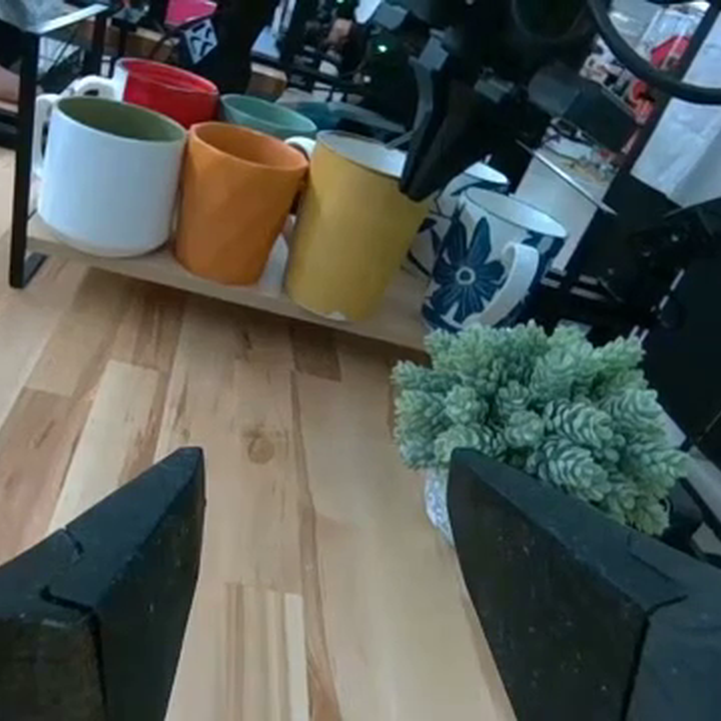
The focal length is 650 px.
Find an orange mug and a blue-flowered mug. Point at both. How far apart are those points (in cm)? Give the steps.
Orange mug: pixel (243, 169), depth ≈ 43.9 cm
Blue-flowered mug: pixel (501, 243), depth ≈ 47.2 cm
Gap across the image ≈ 19.2 cm
Depth gap = 47.2 - 43.9 = 3.3 cm
Distance = sqrt(gap across the image^2 + depth gap^2) = sqrt(19.2^2 + 3.3^2) = 19.5 cm
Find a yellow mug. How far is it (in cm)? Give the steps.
Pixel: (359, 219)
Edges: (359, 137), (359, 319)
Apparent size = 319 - 137 = 182 px
Actual size ≈ 13.8 cm
Depth = focal length * actual size / apparent size = 650 * 13.8 / 182 = 49.3 cm
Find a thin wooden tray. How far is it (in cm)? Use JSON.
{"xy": [395, 327], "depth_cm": 52.5}
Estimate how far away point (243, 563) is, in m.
0.34
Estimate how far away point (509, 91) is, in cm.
36.0
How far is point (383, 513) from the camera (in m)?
0.41
